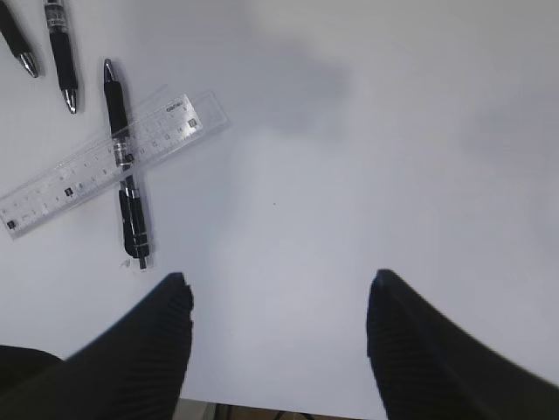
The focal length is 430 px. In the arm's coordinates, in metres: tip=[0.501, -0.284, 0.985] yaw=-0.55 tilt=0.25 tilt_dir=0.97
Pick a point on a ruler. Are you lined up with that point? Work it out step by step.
Ruler: pixel (183, 122)
Going straight down, the gripper lands at: (268, 181)
Gap right in the image ≈ -0.057 m
Gap up in the image ≈ 0.043 m
Image right, in the arm's axes = (cos(yaw), sin(yaw)) = (cos(-0.55), sin(-0.55)) = (0.853, -0.523)
Image up, in the arm's axes = (-sin(yaw), cos(yaw)) = (0.523, 0.853)
Move = gap right × image right + gap up × image up = -0.057 × (0.853, -0.523) + 0.043 × (0.523, 0.853) = (-0.026, 0.066) m
Target = tip + move = (0.501, -0.284) + (-0.026, 0.066) = (0.475, -0.218) m
Length of the move = √((-0.026)² + 0.066²) = 0.071 m
Lined up (within 0.02 m)? 0.071 ≥ 0.02, so no
